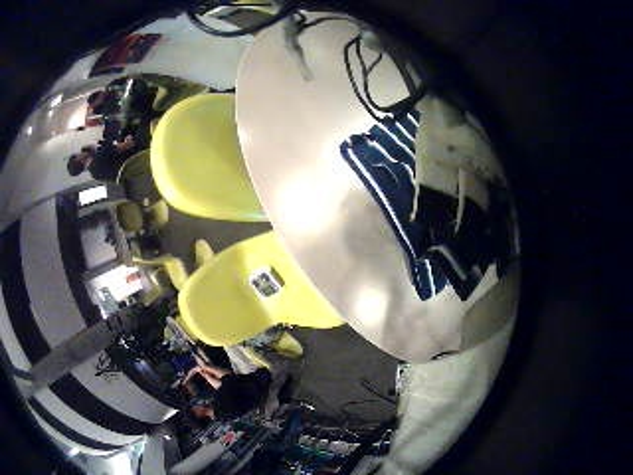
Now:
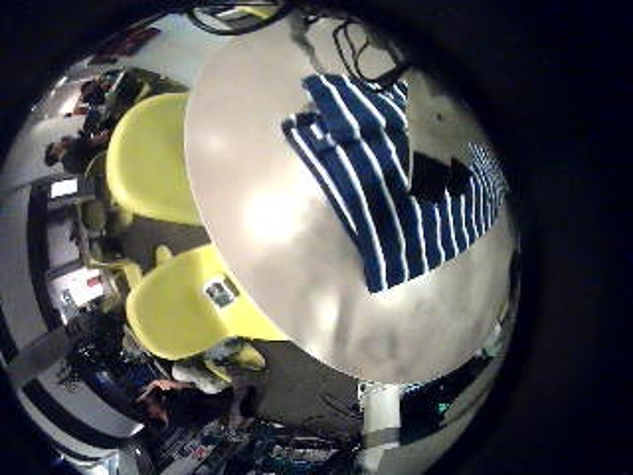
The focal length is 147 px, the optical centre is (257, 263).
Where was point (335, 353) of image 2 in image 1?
[382, 336]
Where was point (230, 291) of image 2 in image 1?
[276, 282]
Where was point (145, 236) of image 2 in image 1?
[182, 234]
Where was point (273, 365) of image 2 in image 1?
[311, 353]
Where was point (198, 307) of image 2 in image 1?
[244, 297]
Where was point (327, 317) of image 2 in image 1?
[378, 304]
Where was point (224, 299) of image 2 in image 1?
[269, 289]
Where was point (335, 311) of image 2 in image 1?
[385, 300]
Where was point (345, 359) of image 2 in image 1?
[390, 341]
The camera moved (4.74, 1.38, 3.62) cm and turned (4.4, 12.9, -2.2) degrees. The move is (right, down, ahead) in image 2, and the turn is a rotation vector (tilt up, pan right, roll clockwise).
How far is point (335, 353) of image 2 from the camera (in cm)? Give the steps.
Same point in image 1: (382, 336)
Lens distortion: too large to triangulate
Depth by eye ≈ 19.0 cm
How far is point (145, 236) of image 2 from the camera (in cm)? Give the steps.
Same point in image 1: (182, 234)
Lens distortion: too large to triangulate
Depth by eye ≈ 173.9 cm
